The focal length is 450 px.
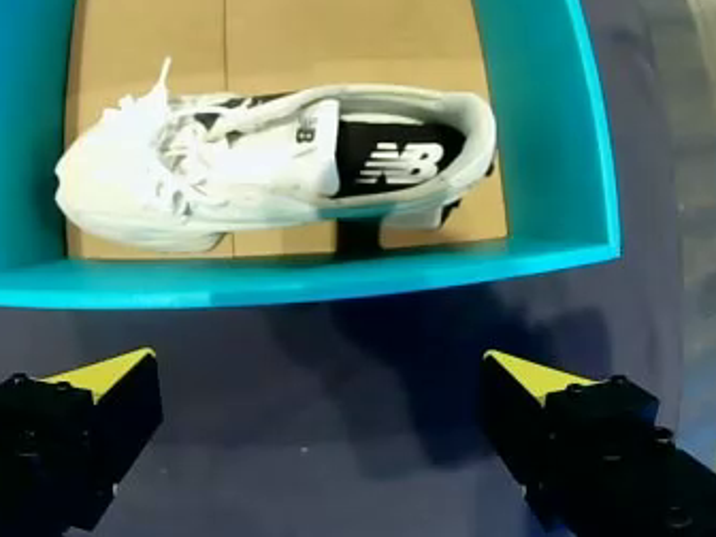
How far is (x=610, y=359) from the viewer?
36.8 cm

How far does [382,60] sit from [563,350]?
0.941 ft

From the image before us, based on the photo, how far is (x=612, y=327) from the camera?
14.38 inches

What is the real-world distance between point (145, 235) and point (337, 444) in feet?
0.72

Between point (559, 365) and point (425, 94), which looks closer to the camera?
point (425, 94)

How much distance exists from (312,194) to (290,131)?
0.04 metres

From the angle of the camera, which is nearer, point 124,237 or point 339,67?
point 124,237

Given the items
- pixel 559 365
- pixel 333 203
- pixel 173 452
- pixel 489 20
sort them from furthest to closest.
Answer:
1. pixel 559 365
2. pixel 173 452
3. pixel 489 20
4. pixel 333 203

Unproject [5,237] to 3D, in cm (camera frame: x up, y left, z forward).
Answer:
(1.0, 22.9, 22.8)

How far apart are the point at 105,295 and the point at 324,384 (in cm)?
19.6

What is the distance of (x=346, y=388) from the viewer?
34.3 cm

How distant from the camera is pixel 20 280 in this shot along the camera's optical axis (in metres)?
0.21

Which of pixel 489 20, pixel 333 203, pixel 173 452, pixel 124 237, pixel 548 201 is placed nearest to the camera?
pixel 333 203

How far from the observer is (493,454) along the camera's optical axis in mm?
364

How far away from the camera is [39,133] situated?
10.45 inches

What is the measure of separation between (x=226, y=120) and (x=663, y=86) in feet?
1.39

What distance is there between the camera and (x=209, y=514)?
0.34 m

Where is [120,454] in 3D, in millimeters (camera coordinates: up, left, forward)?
(-43, 50, 83)

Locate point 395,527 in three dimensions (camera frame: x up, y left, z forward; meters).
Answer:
(-0.238, -0.038, 0.361)

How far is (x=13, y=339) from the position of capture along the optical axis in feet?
1.02

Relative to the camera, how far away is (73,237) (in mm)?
312

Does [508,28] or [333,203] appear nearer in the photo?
[333,203]

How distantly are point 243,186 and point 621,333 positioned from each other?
35.4cm
